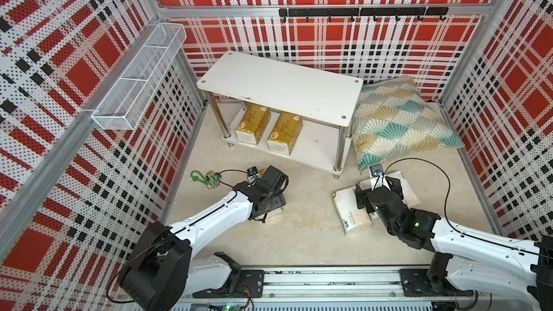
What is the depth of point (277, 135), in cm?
93.2
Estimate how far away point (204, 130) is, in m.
1.15
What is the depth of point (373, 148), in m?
0.90
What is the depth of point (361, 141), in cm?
93.5
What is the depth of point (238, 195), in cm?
59.5
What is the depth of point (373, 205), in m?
0.62
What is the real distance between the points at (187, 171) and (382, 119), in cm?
77.9
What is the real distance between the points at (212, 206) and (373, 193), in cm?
38.1
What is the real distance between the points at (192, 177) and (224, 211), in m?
0.53
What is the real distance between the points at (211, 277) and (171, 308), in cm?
13.7
